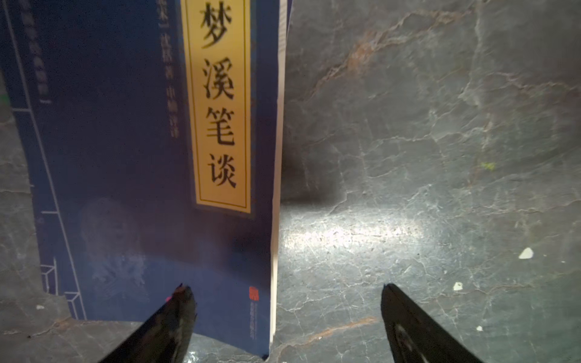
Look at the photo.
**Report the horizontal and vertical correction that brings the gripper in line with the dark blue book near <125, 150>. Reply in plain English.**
I'd say 8.4 cm to the left and 5.3 cm up.

